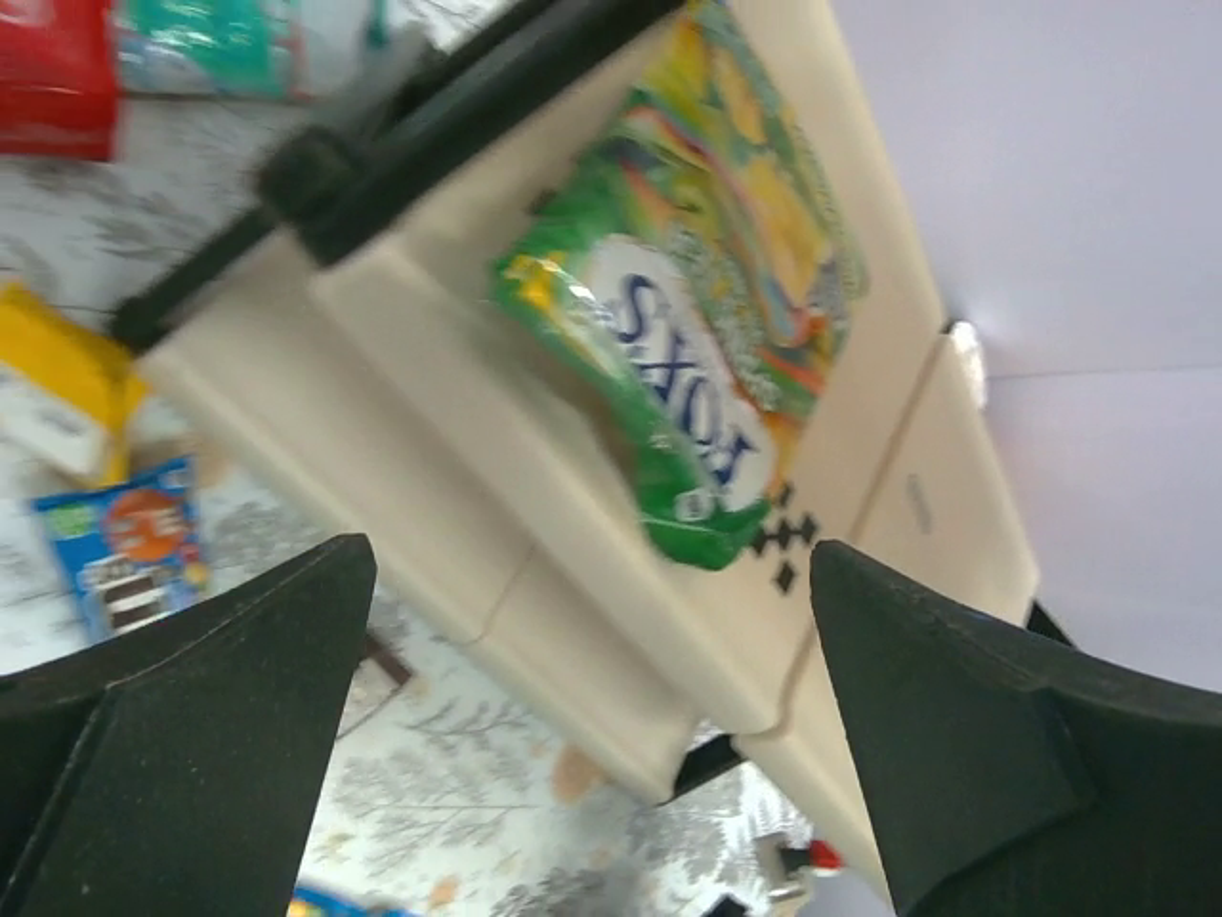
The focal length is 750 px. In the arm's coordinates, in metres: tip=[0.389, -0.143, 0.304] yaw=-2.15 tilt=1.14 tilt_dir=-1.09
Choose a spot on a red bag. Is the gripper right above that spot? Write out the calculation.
Red bag: at (58, 65)
Going straight down, the gripper lands at: (163, 519)
Offset right in the image ≈ -0.053 m
Offset up in the image ≈ 0.162 m
Image right, in the arm's axes = (cos(yaw), sin(yaw)) = (cos(-2.15), sin(-2.15)) = (-0.547, -0.837)
Image up, in the arm's axes = (-sin(yaw), cos(yaw)) = (0.837, -0.547)
Move = offset right × image right + offset up × image up = -0.053 × (-0.547, -0.837) + 0.162 × (0.837, -0.547) = (0.165, -0.044) m
Goal = tip + move = (0.389, -0.143) + (0.165, -0.044) = (0.554, -0.187) m
Length of the move = √(0.165² + (-0.044)²) = 0.171 m
Lined up (within 0.02 m)? 0.171 ≥ 0.02, so no
